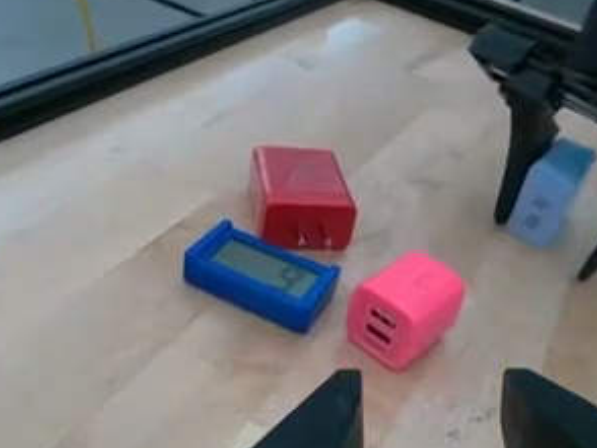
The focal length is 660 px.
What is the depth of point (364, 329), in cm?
28.0
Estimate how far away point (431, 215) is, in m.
0.384
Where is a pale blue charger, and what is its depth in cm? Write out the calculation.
Pixel: (551, 193)
Edge pixels: (527, 241), (573, 140)
Apparent size = sqrt((573 - 527)^2 + (241 - 140)^2) = 111 px
Real size: about 6.5 cm
Depth = focal length * real size / apparent size = 660 * 6.5 / 111 = 38.6 cm
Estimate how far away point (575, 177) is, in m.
0.358
